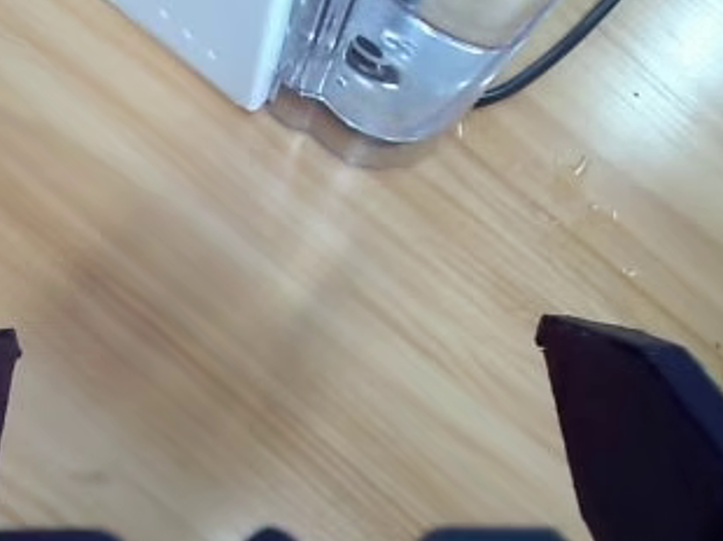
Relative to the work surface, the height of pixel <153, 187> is 0.0 cm.
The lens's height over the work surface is 26.5 cm.
